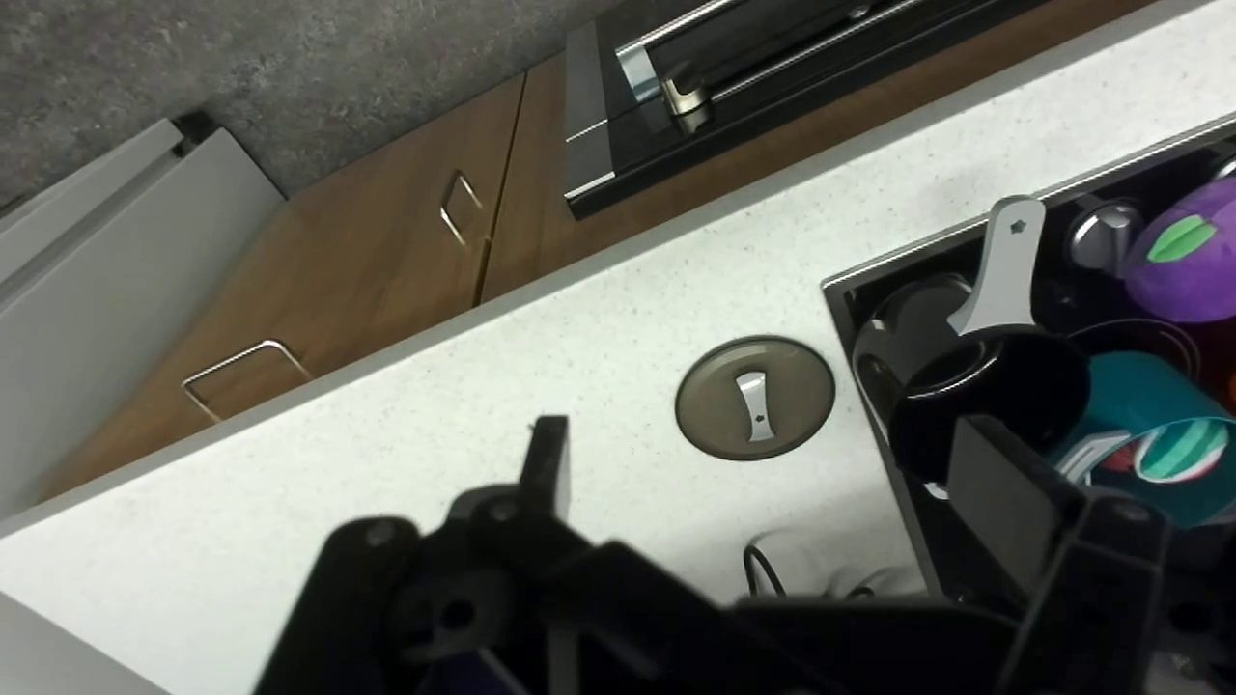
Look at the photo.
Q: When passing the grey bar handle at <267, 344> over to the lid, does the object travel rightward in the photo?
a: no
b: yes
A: b
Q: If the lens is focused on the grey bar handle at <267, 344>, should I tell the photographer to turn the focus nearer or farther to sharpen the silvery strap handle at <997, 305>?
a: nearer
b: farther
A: a
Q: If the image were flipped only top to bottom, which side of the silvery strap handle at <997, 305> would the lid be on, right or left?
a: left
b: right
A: a
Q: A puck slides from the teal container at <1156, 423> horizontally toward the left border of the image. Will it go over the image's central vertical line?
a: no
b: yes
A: b
